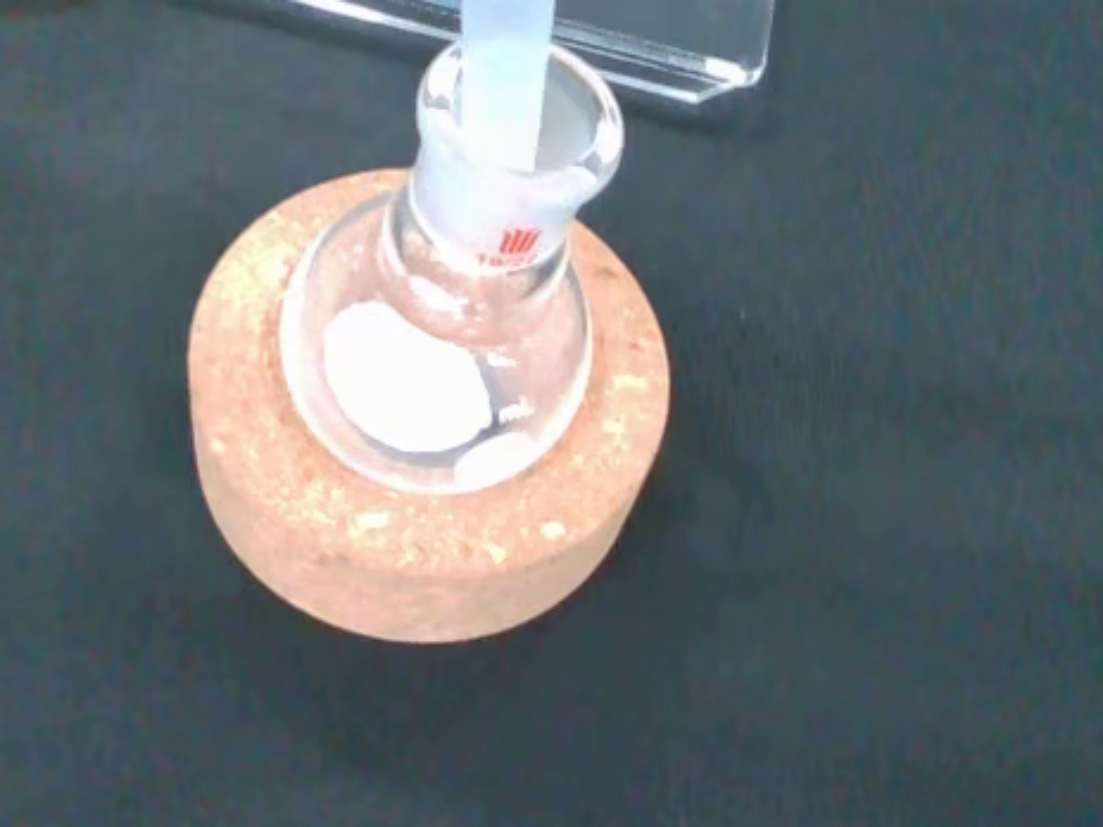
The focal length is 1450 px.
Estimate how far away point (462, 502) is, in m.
0.224
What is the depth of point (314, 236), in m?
0.243
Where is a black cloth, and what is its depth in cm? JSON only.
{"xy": [921, 687], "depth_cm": 25.4}
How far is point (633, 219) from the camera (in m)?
0.296
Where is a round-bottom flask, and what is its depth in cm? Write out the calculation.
Pixel: (436, 324)
Opposite edges: (315, 246), (579, 283)
Apparent span = √((579 − 315)² + (283 − 246)²) = 267 px
Real span ≈ 4.1 cm
Distance from the camera = focal length × real span / apparent span = 1450 × 4.1 / 267 = 22.3 cm
